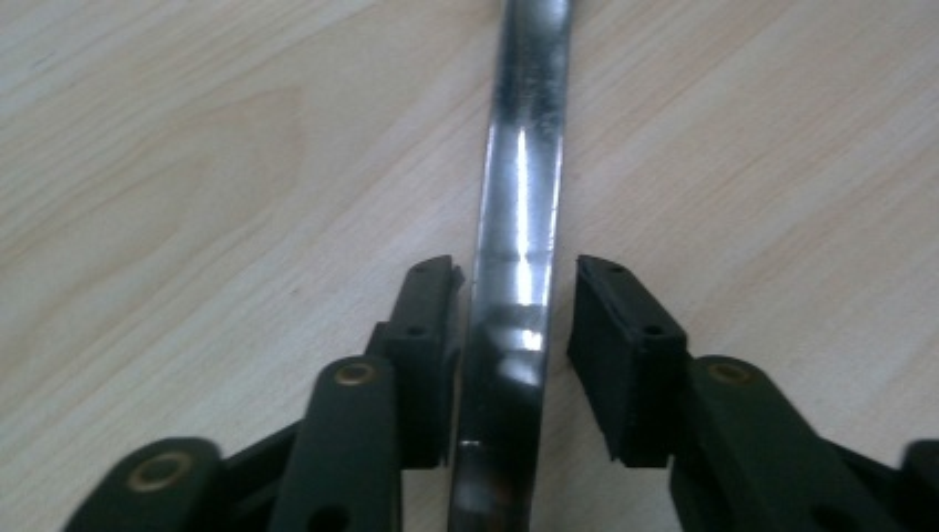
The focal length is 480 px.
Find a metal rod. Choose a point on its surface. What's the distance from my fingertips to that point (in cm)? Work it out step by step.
Where the fingertips would meet: at (513, 293), depth ≈ 11.2 cm
Metal rod: at (517, 209), depth ≈ 9.3 cm
Forward = object depth - fingertip depth = 9.3 - 11.2 = -1.9 cm
Right of the fingertips ≈ -0.1 cm
Down from the fingertips ≈ -1.7 cm
Total distance = √(forward² + right² + down²) = √((-1.9)² + (-0.1)² + (-1.7)²) = 2.6 cm
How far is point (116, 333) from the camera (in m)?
0.112
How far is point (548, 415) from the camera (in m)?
0.111
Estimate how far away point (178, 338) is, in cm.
11.2
